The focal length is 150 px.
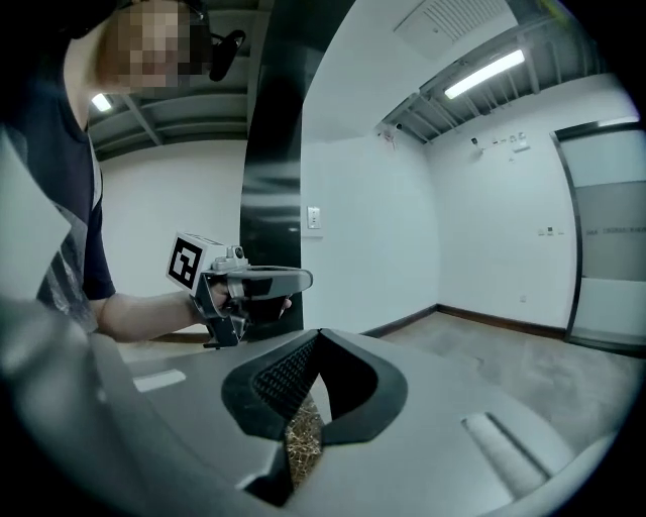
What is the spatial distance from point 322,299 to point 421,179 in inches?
94.85

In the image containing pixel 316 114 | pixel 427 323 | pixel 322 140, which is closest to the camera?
pixel 316 114

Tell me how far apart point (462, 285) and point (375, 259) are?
1.633 metres

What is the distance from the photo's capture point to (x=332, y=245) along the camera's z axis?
154.3 cm

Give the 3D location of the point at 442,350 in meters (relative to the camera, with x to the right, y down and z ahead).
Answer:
(1.370, 1.107, 1.301)

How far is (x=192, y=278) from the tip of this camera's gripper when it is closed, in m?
0.144

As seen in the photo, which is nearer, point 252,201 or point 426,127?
point 252,201

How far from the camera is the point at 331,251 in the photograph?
154.2 centimetres

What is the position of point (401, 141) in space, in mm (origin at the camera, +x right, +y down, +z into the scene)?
(1271, -1787, 1981)

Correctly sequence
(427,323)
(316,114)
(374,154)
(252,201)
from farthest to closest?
1. (427,323)
2. (374,154)
3. (316,114)
4. (252,201)

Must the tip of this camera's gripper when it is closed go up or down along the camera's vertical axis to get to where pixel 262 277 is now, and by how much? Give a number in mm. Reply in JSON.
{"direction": "up", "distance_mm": 27}

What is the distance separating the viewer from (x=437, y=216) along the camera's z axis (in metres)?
2.257

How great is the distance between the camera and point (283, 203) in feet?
3.647

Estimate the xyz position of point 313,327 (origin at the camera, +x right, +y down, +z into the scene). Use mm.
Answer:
(-86, 764, 1487)

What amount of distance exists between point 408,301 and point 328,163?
6.851 feet

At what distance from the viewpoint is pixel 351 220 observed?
162.0 centimetres

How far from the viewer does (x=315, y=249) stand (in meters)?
1.480

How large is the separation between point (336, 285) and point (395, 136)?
7.898 ft

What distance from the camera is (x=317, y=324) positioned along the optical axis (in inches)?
59.13

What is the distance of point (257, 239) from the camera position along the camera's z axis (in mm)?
1054

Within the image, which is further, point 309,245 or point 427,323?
point 427,323

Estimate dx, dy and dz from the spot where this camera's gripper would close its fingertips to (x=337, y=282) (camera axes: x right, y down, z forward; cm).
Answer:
(17.1, 24.6, 146.5)

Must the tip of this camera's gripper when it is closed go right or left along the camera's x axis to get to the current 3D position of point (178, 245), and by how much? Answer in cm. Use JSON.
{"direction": "left", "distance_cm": 16.4}

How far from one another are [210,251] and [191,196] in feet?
6.338

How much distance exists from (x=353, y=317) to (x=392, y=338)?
2.224 feet

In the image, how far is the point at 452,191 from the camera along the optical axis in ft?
6.394
